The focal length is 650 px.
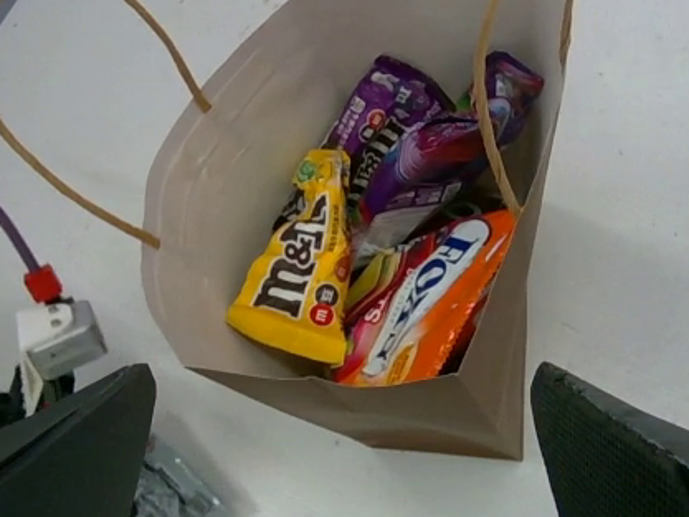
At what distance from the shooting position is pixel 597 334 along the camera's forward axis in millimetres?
474

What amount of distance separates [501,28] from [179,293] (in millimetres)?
210

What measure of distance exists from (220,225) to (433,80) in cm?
14.5

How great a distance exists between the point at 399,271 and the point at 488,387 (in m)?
0.10

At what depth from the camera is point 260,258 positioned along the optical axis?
1.130 ft

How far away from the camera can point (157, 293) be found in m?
0.29

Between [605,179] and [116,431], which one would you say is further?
[605,179]

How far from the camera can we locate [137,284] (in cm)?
58.6

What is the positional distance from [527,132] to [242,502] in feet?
1.13

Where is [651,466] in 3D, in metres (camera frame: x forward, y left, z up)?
(0.089, -0.043, -0.029)

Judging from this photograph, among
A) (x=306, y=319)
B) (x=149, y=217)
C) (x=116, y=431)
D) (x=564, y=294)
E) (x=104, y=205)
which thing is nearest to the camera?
(x=116, y=431)

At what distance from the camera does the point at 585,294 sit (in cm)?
48.6

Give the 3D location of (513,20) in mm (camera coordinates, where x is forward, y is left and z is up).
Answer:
(329, -84, 119)

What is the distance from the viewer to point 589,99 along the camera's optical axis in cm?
53.8

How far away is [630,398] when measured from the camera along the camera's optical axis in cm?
45.4

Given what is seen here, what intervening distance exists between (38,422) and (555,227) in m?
0.46

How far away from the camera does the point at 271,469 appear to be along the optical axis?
1.640 ft

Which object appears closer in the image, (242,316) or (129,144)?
(242,316)

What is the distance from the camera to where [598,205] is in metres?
0.51

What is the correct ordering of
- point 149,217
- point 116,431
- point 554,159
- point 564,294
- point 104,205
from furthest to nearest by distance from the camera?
1. point 104,205
2. point 554,159
3. point 564,294
4. point 149,217
5. point 116,431

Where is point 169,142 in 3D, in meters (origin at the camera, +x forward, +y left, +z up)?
(0.303, 0.081, 0.053)

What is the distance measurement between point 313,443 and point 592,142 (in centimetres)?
32.6

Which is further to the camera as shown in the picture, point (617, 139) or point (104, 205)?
point (104, 205)
